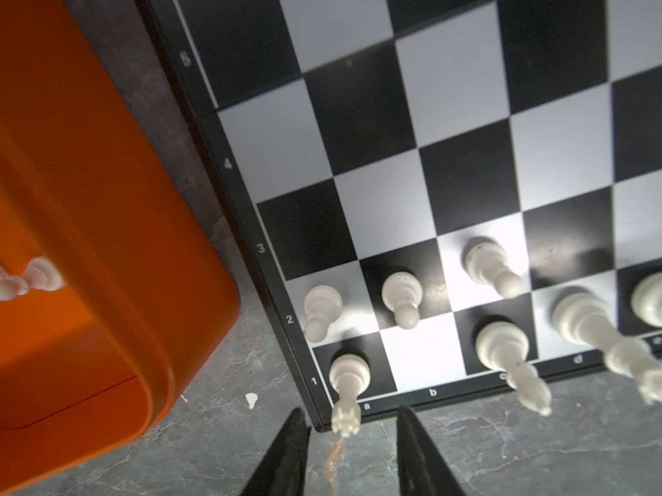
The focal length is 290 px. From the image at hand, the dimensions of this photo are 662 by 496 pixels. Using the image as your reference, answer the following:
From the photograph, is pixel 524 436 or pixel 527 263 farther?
pixel 524 436

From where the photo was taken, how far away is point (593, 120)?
0.301ft

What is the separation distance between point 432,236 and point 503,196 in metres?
0.028

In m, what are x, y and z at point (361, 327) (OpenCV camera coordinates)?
(0.014, 0.032, 0.124)

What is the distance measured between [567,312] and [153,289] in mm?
150

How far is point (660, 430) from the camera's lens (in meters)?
0.141

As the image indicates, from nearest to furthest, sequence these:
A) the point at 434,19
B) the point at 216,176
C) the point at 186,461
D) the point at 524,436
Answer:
1. the point at 434,19
2. the point at 216,176
3. the point at 524,436
4. the point at 186,461

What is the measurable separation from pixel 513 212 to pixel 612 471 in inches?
6.70

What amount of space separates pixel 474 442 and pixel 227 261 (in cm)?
16.3

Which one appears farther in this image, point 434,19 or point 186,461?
point 186,461

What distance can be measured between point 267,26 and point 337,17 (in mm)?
23

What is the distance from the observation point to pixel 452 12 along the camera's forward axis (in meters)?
0.089

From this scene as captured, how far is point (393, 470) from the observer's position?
168mm

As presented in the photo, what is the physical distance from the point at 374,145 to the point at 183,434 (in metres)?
0.187

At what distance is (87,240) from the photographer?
3.41 inches

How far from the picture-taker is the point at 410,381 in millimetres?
129

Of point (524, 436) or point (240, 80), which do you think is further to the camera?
point (524, 436)

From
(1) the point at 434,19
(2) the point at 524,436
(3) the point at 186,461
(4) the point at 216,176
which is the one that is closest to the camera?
(1) the point at 434,19

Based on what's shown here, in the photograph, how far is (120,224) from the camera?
9.9 centimetres

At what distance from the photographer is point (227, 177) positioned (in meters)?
0.113

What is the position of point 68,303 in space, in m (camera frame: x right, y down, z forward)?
(-0.130, 0.026, 0.154)

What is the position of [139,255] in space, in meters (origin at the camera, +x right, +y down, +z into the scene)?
(-0.062, 0.003, 0.100)

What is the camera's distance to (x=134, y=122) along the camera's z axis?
12.4cm
